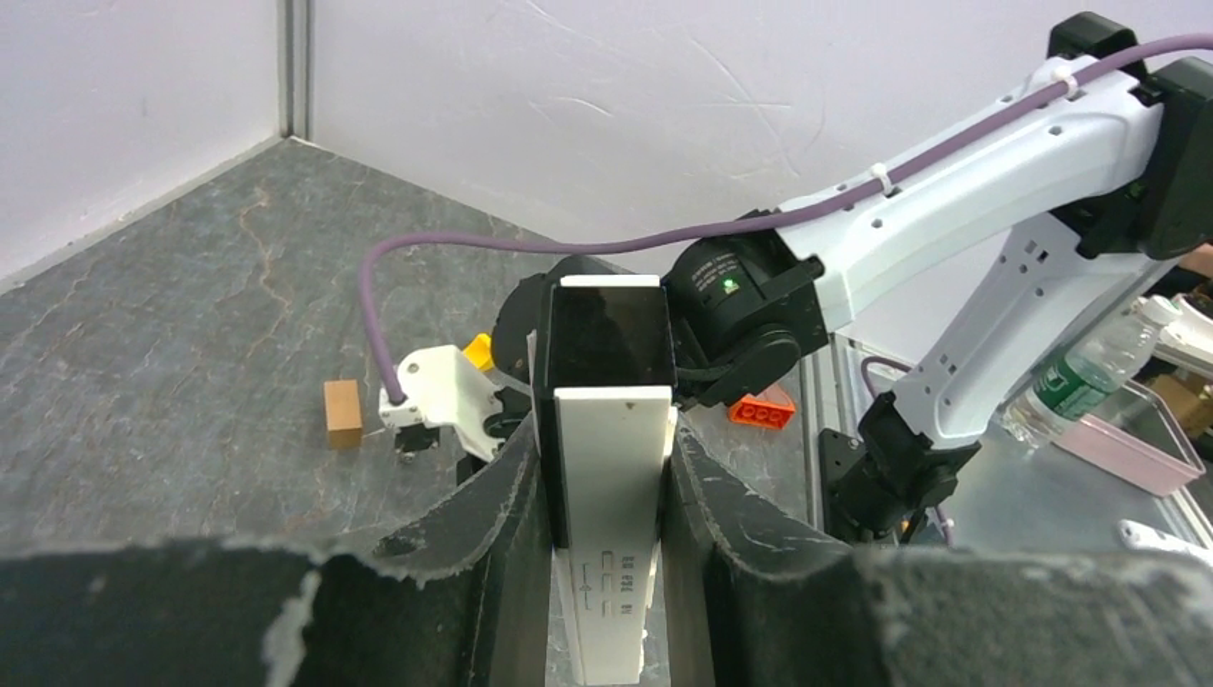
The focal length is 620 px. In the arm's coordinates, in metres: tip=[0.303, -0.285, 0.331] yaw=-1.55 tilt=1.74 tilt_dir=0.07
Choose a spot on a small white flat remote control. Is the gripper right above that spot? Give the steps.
Small white flat remote control: pixel (612, 458)
Where the gripper would land: below the image
Gap right in the image ≈ -0.006 m
Gap up in the image ≈ -0.032 m (measured in the arm's xy plane; from this camera angle, the point appears above the landing spot)
Image right, in the arm's axes = (cos(yaw), sin(yaw)) = (cos(-1.55), sin(-1.55)) = (0.021, -1.000)
Image up, in the arm's axes = (-sin(yaw), cos(yaw)) = (1.000, 0.021)
Move = gap right * image right + gap up * image up = -0.006 * (0.021, -1.000) + (-0.032) * (1.000, 0.021) = (-0.032, 0.005) m
Target = tip + move = (0.303, -0.285) + (-0.032, 0.005) = (0.271, -0.280) m
Length of the move = sqrt((-0.032)^2 + 0.005^2) = 0.032 m
Lined up (within 0.02 m)? 0.032 >= 0.02, so no
